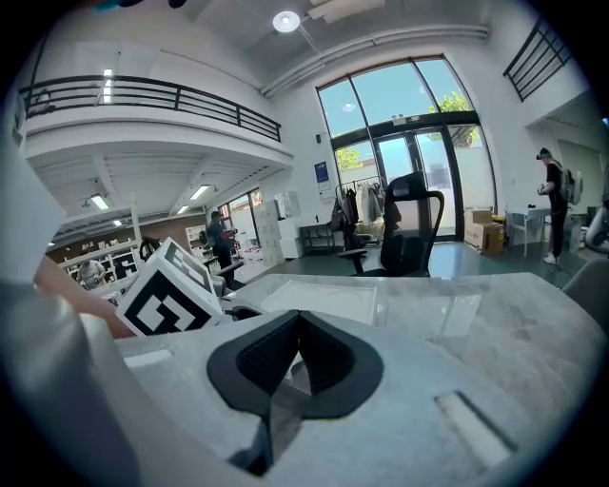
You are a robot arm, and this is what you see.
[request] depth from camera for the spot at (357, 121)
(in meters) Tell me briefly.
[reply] 2.57 metres or so.
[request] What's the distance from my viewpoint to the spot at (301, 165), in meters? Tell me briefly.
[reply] That's 3.30 metres.
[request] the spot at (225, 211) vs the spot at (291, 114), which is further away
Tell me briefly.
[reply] The spot at (225, 211), I'd say.
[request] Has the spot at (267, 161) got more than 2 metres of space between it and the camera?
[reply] yes
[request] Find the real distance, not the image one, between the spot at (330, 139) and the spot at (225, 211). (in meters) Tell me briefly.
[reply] About 4.53 metres.
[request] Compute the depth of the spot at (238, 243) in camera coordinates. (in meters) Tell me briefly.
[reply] Somewhere near 5.00 metres.
